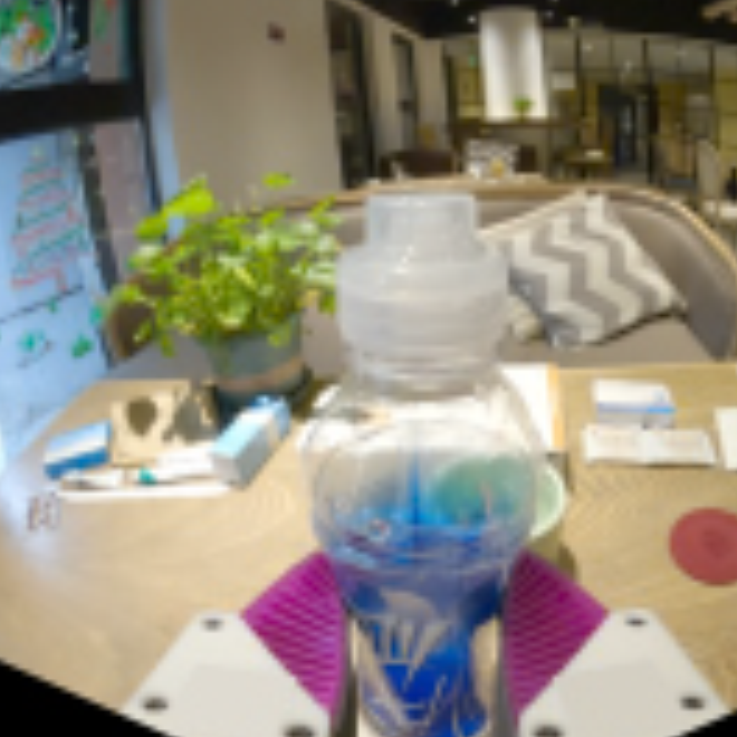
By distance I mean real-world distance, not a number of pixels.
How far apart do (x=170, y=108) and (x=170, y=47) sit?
28.7 centimetres

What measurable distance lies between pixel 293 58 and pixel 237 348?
2.861 m

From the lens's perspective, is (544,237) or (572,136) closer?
(544,237)

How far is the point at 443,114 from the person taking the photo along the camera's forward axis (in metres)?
5.689

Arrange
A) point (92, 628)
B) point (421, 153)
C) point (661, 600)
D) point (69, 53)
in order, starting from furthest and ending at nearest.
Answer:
1. point (421, 153)
2. point (69, 53)
3. point (92, 628)
4. point (661, 600)

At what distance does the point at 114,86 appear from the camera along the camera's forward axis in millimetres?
1430

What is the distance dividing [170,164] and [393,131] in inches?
139.52

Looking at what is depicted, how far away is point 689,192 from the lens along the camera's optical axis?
460.5 cm

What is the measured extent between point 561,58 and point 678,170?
6.884 ft

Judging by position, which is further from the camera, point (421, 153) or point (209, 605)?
point (421, 153)

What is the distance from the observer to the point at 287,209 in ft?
5.466

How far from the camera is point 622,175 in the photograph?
5201 mm

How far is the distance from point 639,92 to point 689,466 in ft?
21.455

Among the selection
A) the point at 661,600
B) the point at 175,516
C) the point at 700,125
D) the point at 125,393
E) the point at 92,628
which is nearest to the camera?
the point at 661,600

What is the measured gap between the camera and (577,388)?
582 mm

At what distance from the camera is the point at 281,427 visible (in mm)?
573

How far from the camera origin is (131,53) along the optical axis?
1.466 m

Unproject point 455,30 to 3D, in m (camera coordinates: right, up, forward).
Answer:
(0.972, 4.306, 5.057)

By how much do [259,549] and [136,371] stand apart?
3.351ft

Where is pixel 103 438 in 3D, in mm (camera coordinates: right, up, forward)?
(-354, -93, 571)

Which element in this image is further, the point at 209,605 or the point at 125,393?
the point at 125,393

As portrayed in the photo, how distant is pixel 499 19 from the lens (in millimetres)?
4090

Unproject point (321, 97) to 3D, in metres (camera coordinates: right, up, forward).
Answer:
(-0.395, 1.949, 3.145)
